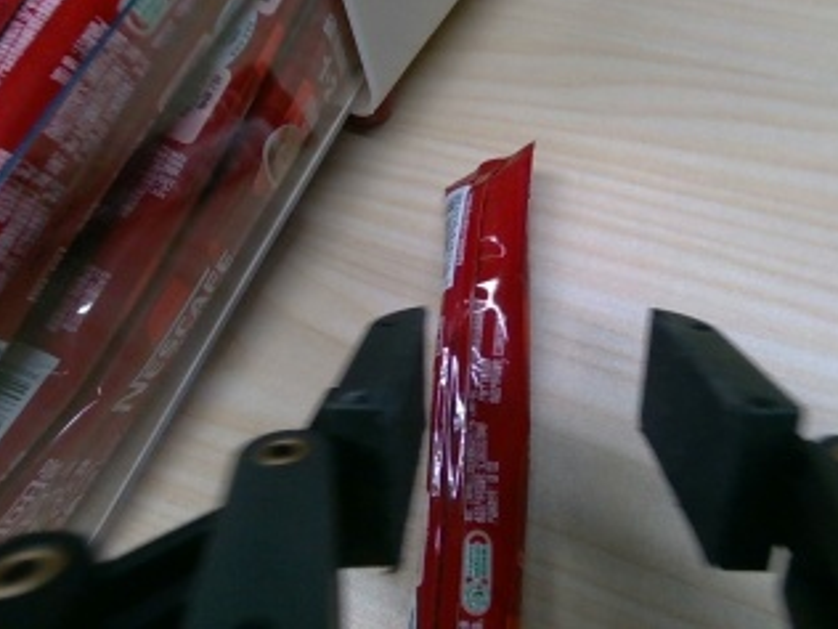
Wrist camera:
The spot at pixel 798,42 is 0cm above the table.
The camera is 13cm above the table.
